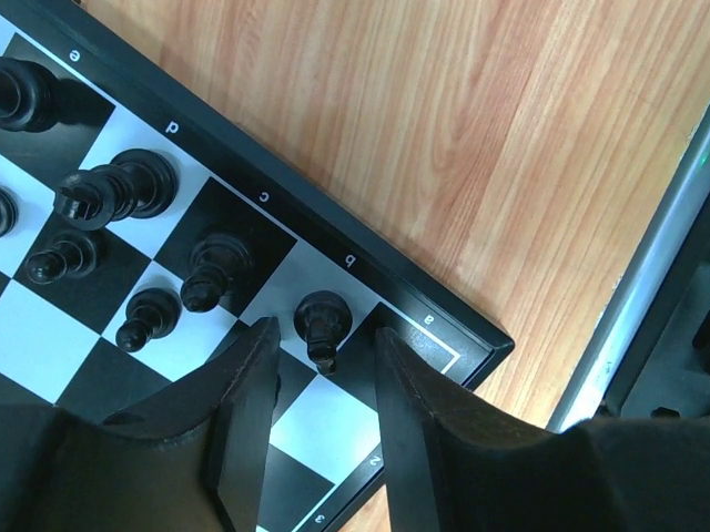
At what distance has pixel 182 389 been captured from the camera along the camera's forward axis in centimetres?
8.6

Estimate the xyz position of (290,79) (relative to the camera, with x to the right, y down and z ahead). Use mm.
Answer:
(-20, -57, 146)

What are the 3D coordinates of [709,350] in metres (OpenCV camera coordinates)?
(0.123, 0.030, 0.172)

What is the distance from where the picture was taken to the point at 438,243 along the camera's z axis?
0.535ft

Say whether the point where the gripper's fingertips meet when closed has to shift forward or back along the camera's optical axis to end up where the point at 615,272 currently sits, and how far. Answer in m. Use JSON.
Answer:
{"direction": "forward", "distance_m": 0.021}

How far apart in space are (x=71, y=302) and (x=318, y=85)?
0.102m

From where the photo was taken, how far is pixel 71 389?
0.495 ft

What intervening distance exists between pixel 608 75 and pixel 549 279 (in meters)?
0.067

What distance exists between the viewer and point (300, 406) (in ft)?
0.519

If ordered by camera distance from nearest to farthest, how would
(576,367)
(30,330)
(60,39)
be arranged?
(60,39) < (30,330) < (576,367)

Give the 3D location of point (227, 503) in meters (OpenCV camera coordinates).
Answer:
(-0.021, 0.039, 0.076)

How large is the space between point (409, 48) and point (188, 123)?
0.070 meters

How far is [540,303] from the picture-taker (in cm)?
17.1

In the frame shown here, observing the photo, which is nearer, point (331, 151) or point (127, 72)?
point (127, 72)

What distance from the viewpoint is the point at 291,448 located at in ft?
0.533

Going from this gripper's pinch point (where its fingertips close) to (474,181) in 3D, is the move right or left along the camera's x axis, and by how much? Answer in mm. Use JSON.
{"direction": "right", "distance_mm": 48}

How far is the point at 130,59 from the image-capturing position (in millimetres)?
127

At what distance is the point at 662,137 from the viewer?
0.158 meters

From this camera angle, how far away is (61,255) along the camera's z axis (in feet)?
0.406

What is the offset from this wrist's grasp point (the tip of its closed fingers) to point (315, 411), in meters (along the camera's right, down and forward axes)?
(-0.004, 0.029, 0.010)

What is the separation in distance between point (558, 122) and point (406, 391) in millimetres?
110

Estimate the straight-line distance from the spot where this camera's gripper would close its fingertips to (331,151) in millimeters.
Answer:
57

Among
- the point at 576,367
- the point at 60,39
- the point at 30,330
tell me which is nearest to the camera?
the point at 60,39

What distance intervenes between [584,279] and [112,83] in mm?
161

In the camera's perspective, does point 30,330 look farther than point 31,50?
Yes
